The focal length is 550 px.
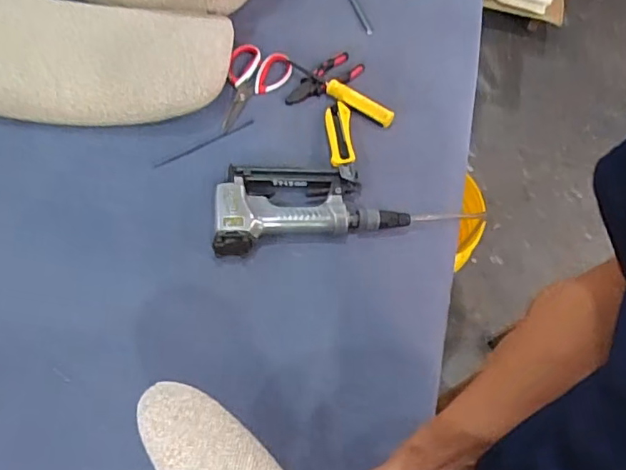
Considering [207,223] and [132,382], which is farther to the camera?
[207,223]

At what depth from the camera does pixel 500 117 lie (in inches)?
84.03

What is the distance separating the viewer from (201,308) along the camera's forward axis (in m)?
0.649

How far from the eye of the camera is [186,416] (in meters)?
0.368

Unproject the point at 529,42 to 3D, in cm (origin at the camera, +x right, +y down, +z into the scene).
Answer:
(86.5, -76.9, 217.2)

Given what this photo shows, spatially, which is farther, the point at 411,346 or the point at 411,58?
the point at 411,58

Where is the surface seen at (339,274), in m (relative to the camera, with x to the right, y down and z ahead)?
(0.033, 0.050, 0.700)

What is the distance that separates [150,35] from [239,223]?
36.3 cm

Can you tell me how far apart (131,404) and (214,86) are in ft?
1.406

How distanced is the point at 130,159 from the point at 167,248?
0.159m

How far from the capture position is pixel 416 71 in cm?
93.6

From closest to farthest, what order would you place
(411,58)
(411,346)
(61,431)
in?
(61,431) < (411,346) < (411,58)

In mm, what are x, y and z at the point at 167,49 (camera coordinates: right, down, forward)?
(-217, -276, 800)

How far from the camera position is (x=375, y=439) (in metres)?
0.588

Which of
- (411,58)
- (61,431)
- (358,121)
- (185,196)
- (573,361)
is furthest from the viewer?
(411,58)

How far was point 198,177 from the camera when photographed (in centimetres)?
75.0

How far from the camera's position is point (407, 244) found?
0.727 metres

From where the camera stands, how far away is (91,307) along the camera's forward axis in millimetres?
622

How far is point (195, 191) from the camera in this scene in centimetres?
74.1

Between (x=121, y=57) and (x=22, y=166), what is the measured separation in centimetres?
20.8

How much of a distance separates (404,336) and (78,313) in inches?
14.86

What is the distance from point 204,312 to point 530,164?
1.433 meters

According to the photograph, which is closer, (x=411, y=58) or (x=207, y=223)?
(x=207, y=223)
